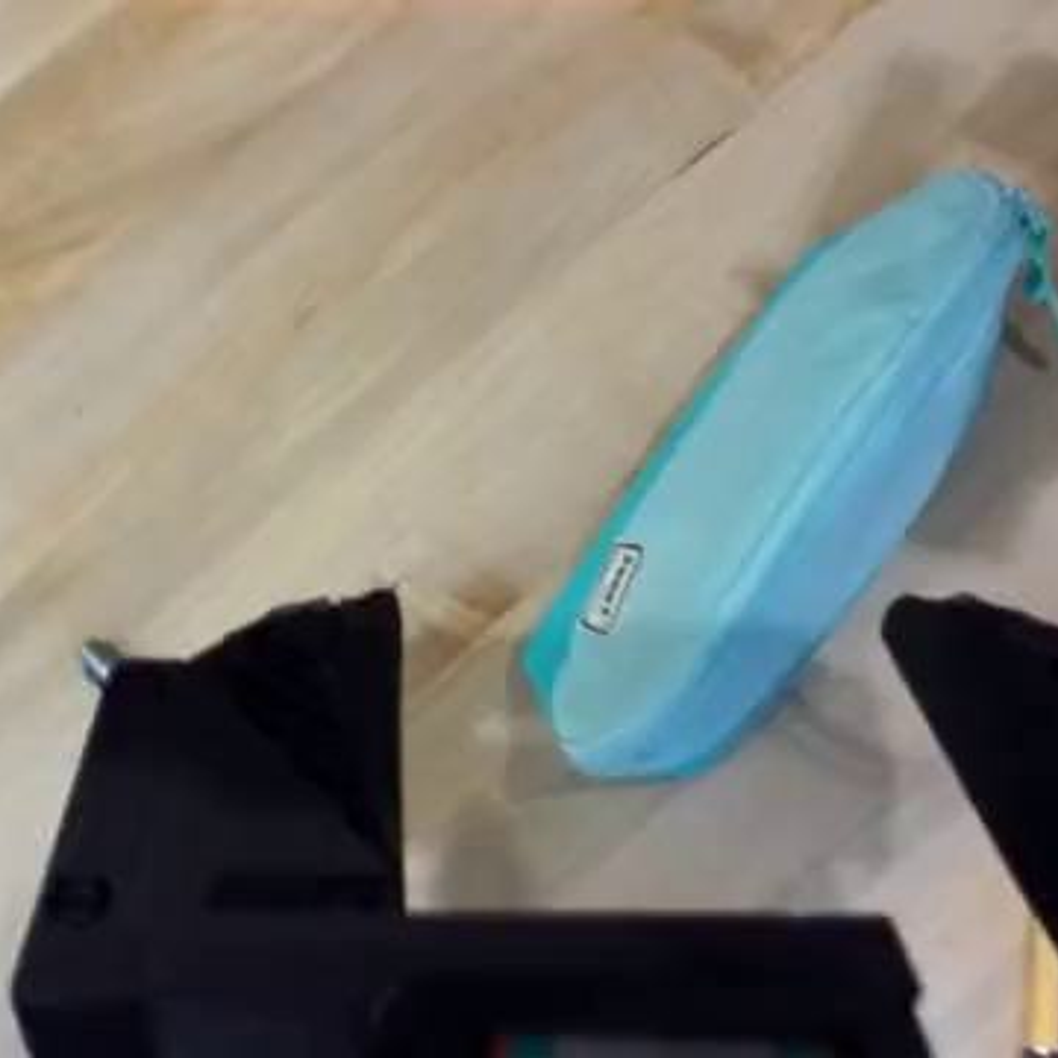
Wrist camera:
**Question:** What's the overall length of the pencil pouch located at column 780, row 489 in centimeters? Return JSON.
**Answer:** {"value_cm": 22.8}

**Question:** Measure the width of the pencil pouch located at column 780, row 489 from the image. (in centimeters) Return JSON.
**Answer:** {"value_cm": 8.7}

